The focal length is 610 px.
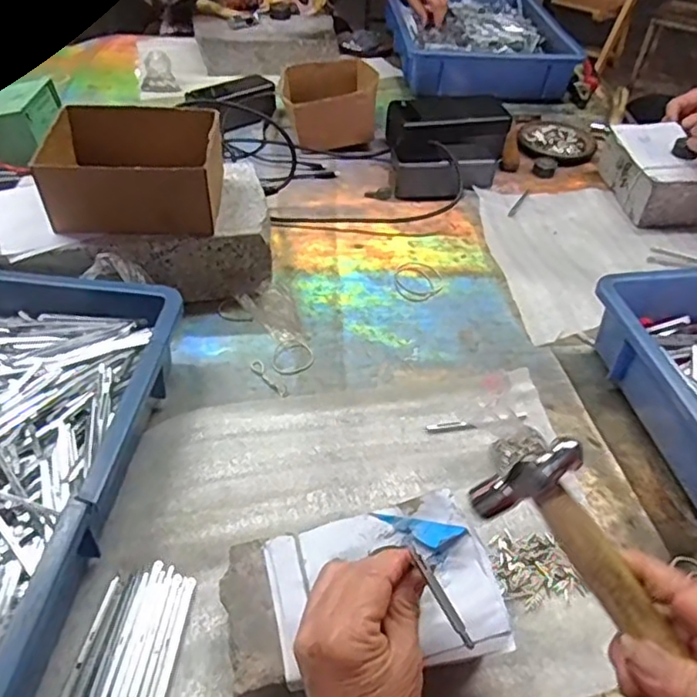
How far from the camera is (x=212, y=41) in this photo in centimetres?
96.7

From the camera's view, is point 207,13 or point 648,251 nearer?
point 648,251

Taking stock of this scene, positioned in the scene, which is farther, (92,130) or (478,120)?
(478,120)

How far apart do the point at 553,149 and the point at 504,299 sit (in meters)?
0.329

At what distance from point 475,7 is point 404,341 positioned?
0.871 m

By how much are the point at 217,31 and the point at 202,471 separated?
0.801 metres

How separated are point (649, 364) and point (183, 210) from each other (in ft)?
1.379

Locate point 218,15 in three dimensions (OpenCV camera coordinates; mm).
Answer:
(-217, -556, 1018)

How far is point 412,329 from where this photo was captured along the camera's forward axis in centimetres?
60.5

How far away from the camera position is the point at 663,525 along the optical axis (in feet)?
1.521

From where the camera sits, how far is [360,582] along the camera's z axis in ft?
1.018

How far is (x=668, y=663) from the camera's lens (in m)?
0.269

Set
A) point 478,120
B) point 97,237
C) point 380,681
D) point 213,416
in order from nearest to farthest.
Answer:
point 380,681, point 213,416, point 97,237, point 478,120

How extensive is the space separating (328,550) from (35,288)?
340 mm

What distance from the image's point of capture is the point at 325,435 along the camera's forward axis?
49.8cm

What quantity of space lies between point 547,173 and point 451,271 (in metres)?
0.259

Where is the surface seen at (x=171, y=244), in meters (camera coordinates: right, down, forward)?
(-0.164, -0.096, 0.566)

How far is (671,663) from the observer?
0.268 metres

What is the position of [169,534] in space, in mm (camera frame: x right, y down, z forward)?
(-126, 130, 428)

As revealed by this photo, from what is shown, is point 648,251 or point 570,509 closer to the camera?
point 570,509

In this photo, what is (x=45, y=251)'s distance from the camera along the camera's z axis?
53.6 centimetres

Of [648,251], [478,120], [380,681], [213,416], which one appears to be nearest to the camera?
[380,681]

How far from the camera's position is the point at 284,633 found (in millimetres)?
355
